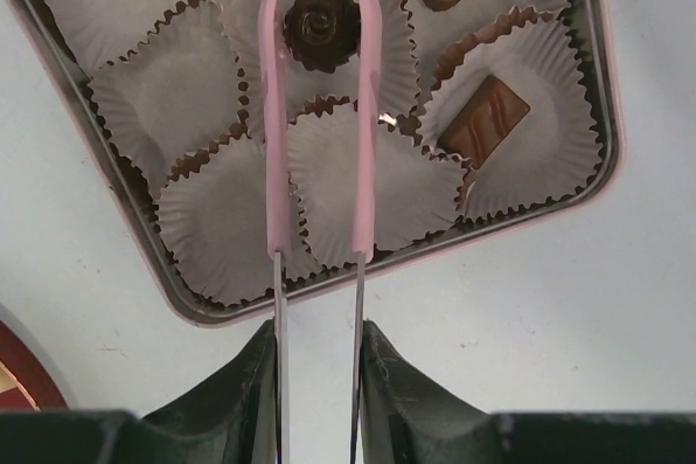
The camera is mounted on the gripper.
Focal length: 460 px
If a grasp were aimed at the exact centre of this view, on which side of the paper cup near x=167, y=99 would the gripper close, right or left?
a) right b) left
a
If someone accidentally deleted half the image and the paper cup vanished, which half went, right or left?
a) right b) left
b
